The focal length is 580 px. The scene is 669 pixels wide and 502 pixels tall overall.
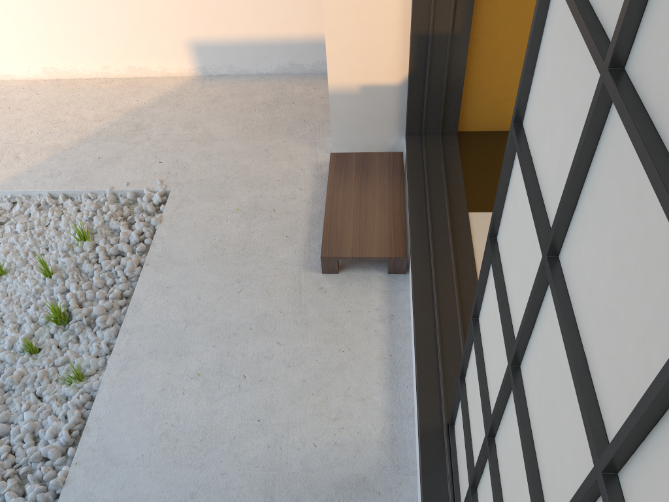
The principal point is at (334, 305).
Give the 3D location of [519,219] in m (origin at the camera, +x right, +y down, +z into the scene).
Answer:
(0.31, -0.15, 0.98)

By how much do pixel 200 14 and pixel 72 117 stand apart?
93cm

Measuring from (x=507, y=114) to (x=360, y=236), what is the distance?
0.97m

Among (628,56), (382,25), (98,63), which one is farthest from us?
(98,63)

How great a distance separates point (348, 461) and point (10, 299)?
5.26 feet

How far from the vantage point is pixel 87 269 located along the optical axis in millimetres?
2490

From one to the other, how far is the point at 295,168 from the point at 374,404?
1.40 m

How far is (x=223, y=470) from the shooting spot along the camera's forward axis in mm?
1877

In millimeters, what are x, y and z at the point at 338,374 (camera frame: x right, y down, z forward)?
(13, 251, 2090)

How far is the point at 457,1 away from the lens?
2.29m

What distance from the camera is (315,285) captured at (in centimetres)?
237

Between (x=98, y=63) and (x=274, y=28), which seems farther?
(x=98, y=63)

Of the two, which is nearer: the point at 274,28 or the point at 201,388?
the point at 201,388

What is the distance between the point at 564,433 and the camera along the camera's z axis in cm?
73

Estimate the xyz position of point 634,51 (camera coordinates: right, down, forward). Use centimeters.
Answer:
(28, -24, 54)

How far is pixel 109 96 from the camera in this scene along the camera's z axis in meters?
3.42

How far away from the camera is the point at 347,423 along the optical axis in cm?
197

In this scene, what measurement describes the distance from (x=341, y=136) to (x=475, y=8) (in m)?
0.83

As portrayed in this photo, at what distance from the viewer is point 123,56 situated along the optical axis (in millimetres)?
3448

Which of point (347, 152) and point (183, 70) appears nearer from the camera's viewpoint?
point (347, 152)

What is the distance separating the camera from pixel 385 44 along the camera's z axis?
8.14ft

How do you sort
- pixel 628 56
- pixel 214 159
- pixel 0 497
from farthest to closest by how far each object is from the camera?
1. pixel 214 159
2. pixel 0 497
3. pixel 628 56

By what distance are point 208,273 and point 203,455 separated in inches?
32.9
